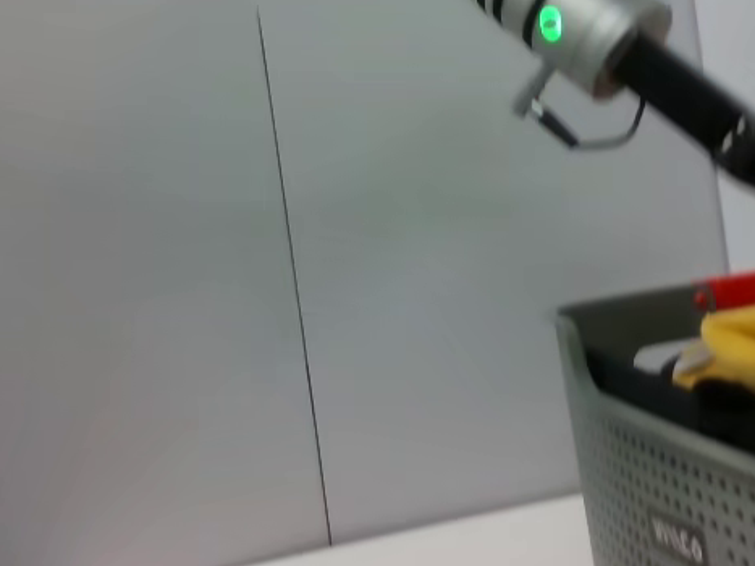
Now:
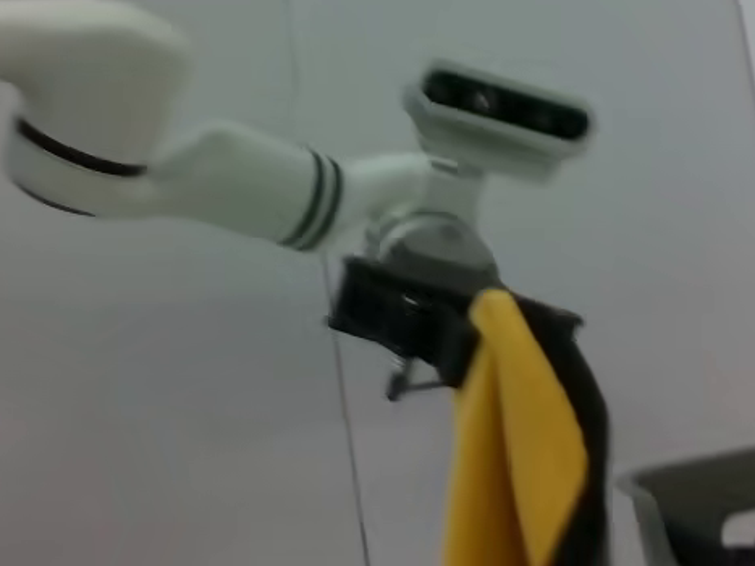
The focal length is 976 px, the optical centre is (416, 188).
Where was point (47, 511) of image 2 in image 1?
[9, 345]
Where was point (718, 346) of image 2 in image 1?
[640, 207]
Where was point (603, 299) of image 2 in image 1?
[538, 162]
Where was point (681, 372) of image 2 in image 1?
[605, 230]
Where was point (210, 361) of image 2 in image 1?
[165, 210]
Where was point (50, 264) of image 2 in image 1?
[6, 112]
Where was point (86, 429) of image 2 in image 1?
[45, 270]
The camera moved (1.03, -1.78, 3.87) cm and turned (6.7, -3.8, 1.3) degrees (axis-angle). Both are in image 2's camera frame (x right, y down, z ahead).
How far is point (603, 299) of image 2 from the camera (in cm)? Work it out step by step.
Match in image 1: (538, 162)
Lens distortion: small
Corrected for the turn = (538, 162) rotated by (-6.7, 3.8, -1.3) degrees = (606, 273)
Disparity in y = 273 - 299 = -26 px
Pixels from centre = 273 - 188 = 85 px
Depth = (focal length × move down - pixels from centre × move ahead) / disparity = (976 × (-1.78) - 85 × 3.87) / (-26) = (-1737.28 - 328.95) / (-26) = -2066.23 / (-26) = 79.5 cm
